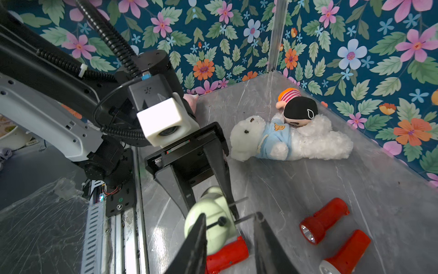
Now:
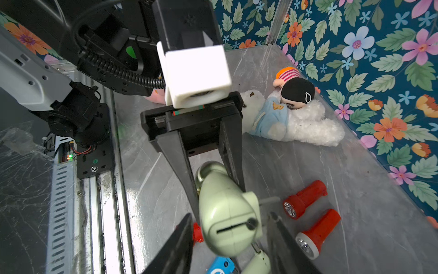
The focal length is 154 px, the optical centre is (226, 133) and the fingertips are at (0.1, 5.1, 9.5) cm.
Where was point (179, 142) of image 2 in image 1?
[172, 173]
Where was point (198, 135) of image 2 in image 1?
[192, 165]
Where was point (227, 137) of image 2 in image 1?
[209, 160]
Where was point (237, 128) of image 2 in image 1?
[218, 151]
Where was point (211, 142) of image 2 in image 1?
[206, 169]
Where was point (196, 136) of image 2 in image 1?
[191, 167]
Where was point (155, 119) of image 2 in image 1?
[155, 161]
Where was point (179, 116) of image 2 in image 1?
[171, 153]
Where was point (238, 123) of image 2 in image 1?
[218, 146]
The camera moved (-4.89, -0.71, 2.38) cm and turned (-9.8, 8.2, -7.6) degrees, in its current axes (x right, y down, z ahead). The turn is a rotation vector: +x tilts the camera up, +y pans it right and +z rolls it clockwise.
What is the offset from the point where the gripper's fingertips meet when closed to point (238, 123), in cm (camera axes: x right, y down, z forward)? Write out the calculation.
Same point in image 1: (218, 146)
Lens distortion: small
With the camera's turn undone = (218, 146) rotated by (9.8, -8.2, 7.6) degrees = (196, 117)
Disparity in x = 196 - 238 = -42 px
Pixels from centre = 196 - 226 = -30 px
Depth = (focal length * move right - pixels from centre * move ahead) / disparity = (154 * (-4.89) - (-30) * 2.38) / (-42) = (-753.06 - (-71.4)) / (-42) = -681.66 / (-42) = 16.2 cm
Right of the camera = (x - centre x) * depth / focal length = (238 - 226) * 16.2 / 154 = 1.3 cm
Down from the camera = (y - centre y) * depth / focal length = (123 - 133) * 16.2 / 154 = -1.1 cm
From the fingertips = (right, down, depth) - fingertips = (1.3, -1.1, 16.2) - (0.1, 5.1, 9.5) = (1.2, -6.2, 6.7) cm
Is that point where the fingertips would close? no
